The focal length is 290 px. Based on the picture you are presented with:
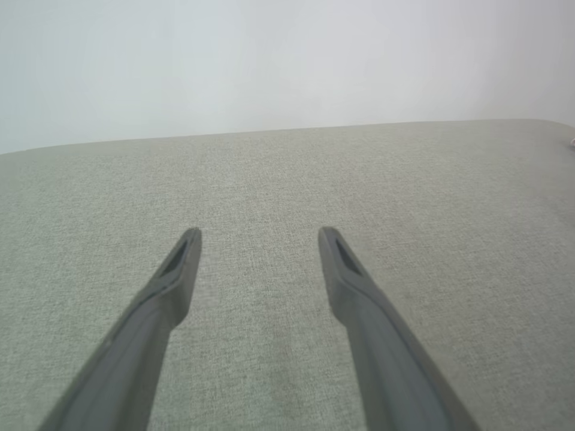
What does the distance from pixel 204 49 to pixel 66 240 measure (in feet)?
1.421

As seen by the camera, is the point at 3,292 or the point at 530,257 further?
the point at 530,257

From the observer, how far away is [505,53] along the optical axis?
67.7 cm

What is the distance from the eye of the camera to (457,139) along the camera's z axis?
0.433m

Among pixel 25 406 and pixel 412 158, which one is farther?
pixel 412 158

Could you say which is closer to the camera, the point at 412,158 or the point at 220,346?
the point at 220,346

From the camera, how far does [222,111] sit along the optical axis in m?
0.573

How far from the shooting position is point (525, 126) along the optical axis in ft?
1.695

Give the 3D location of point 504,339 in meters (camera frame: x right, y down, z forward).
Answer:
(0.137, 0.078, 0.188)

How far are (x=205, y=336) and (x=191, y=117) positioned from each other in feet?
1.622

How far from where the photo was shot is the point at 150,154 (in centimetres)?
35.3

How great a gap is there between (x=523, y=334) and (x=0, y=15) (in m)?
0.736

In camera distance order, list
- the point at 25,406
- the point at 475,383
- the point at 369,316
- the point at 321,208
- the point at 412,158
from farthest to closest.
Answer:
the point at 412,158 > the point at 321,208 > the point at 475,383 > the point at 25,406 > the point at 369,316

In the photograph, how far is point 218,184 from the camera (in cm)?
29.1

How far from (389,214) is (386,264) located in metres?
0.061

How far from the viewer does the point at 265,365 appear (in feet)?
0.522

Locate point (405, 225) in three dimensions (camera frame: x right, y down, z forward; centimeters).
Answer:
(10.0, 0.9, 25.7)

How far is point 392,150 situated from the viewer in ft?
1.250

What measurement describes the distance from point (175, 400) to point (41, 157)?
0.382 m

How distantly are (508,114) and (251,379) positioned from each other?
90.1 centimetres

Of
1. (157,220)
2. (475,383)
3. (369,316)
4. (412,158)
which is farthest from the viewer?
(412,158)

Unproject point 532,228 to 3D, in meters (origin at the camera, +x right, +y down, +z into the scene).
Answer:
(0.216, 0.012, 0.270)

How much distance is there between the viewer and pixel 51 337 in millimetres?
153
